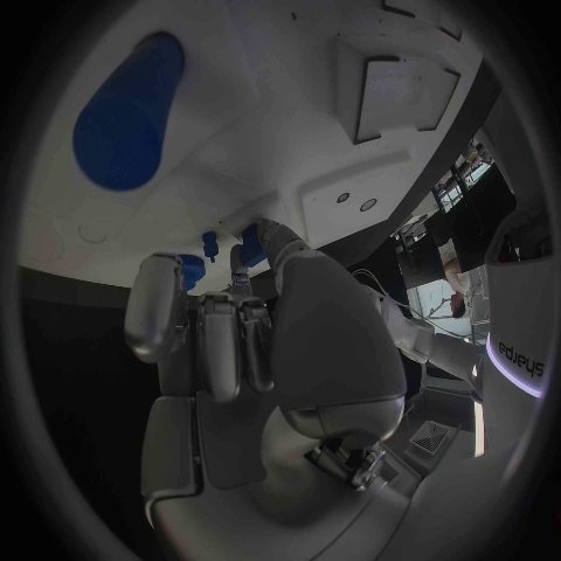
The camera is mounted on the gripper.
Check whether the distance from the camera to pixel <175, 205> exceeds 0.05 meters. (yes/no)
yes
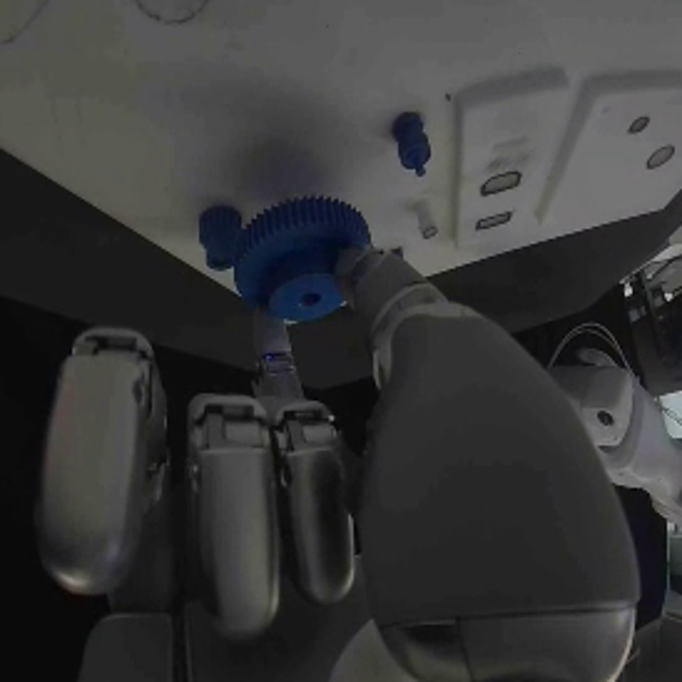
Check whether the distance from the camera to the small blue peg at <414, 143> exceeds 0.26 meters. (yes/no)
no
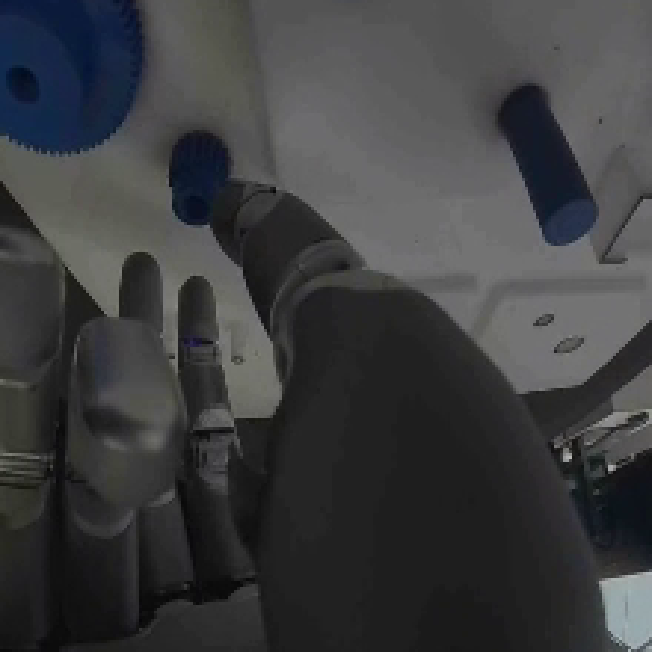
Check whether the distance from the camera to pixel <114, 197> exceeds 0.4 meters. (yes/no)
no
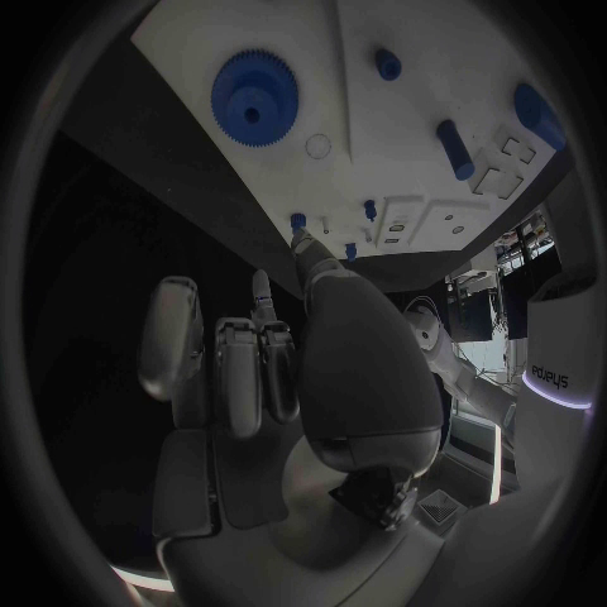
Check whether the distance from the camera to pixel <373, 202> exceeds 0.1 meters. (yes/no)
yes
